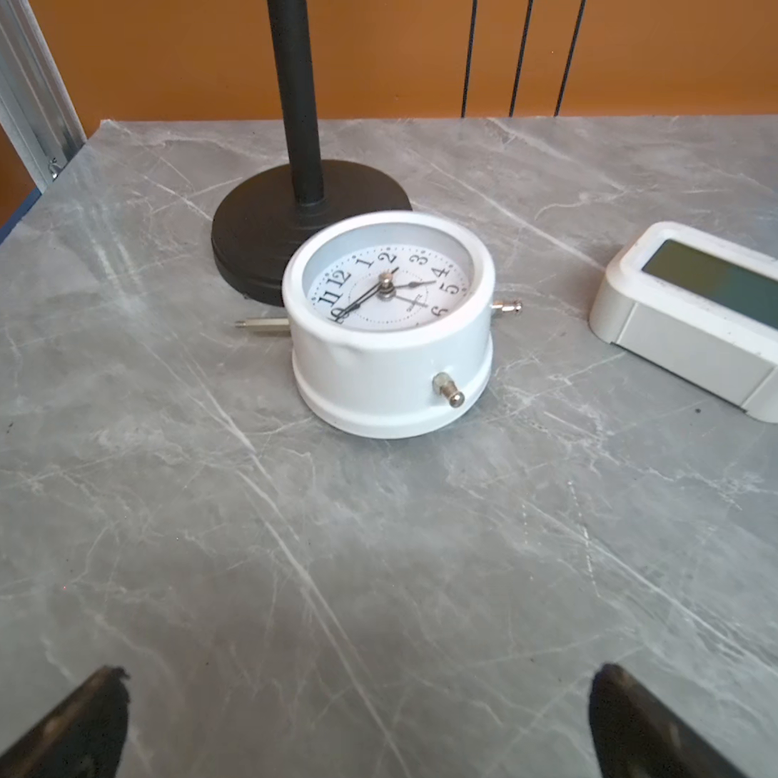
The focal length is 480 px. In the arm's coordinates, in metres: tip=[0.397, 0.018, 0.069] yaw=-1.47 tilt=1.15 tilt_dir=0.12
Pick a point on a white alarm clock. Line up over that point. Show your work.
White alarm clock: at (387, 327)
Spot straight below the gripper: (364, 742)
Error right in the picture ~ 0.012 m
Error up in the picture ~ 0.115 m
Picture right, in the arm's axes = (cos(yaw), sin(yaw)) = (cos(-1.47), sin(-1.47)) = (0.101, -0.995)
Picture up, in the arm's axes = (-sin(yaw), cos(yaw)) = (0.995, 0.101)
Move = error right * picture right + error up * picture up = 0.012 * (0.101, -0.995) + 0.115 * (0.995, 0.101) = (0.116, 0.000) m
Target = tip + move = (0.397, 0.018) + (0.116, 0.000) = (0.513, 0.018) m
Distance to move = sqrt(0.116**2 + 0.000**2) = 0.116 m
Lined up before moving (within 0.02 m)? 0.116 >= 0.02, so no
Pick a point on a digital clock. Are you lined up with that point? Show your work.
Digital clock: at (730, 318)
Spot straight below the gripper: (364, 742)
Error right in the picture ~ 0.143 m
Error up in the picture ~ 0.123 m
Picture right, in the arm's axes = (cos(yaw), sin(yaw)) = (cos(-1.47), sin(-1.47)) = (0.101, -0.995)
Picture up, in the arm's axes = (-sin(yaw), cos(yaw)) = (0.995, 0.101)
Move = error right * picture right + error up * picture up = 0.143 * (0.101, -0.995) + 0.123 * (0.995, 0.101) = (0.137, -0.130) m
Target = tip + move = (0.397, 0.018) + (0.137, -0.130) = (0.534, -0.112) m
Distance to move = sqrt(0.137**2 + (-0.130)**2) = 0.189 m
Lined up (within 0.02 m)? 0.189 >= 0.02, so no
